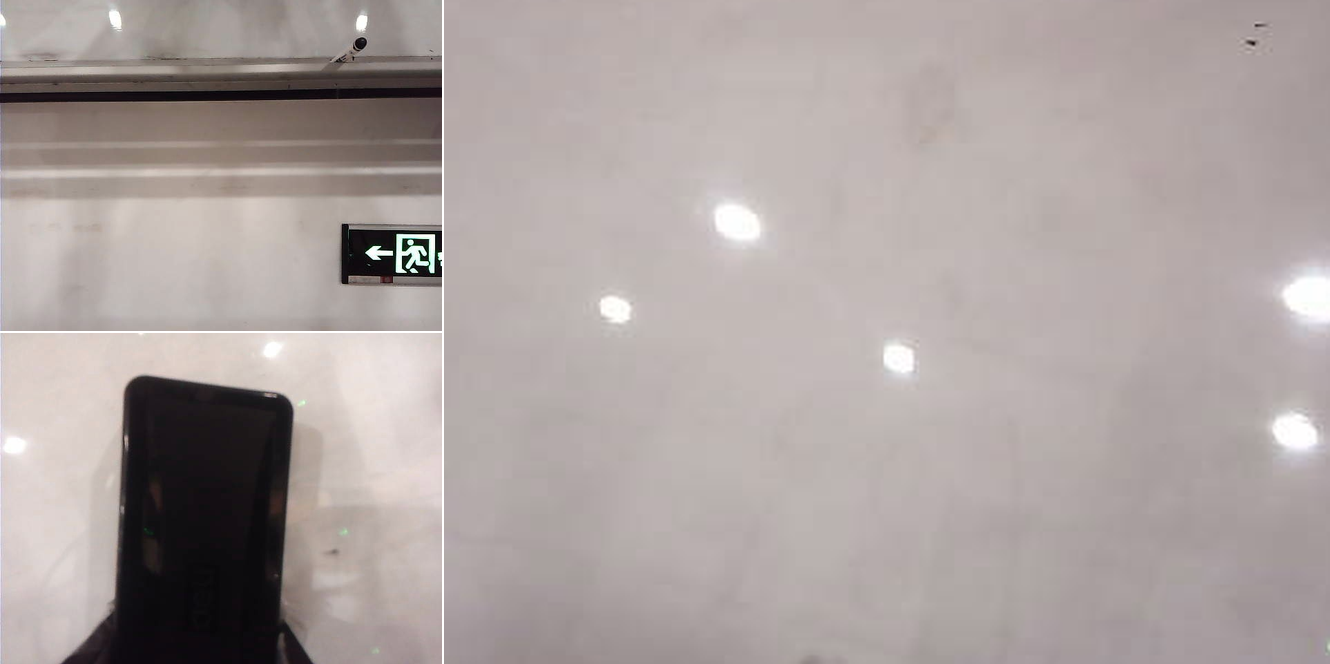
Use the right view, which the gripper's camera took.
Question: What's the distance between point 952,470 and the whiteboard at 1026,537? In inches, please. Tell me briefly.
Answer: Straight-line distance, point 952,470 to the whiteboard at 1026,537: 1.2 inches.

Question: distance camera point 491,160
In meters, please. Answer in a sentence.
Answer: The range from the camera to point 491,160 is 0.398 meters.

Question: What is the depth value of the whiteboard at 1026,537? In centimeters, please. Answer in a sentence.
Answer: The camera sees the whiteboard at 1026,537 at a depth of 30.4 centimeters.

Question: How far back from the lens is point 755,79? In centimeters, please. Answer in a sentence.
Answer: The distance from the camera to point 755,79 is 38.1 centimeters.

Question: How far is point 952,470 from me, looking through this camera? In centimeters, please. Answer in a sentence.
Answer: The distance between the lens and point 952,470 is 31.5 centimeters.

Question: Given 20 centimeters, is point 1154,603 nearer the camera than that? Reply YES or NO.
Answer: NO

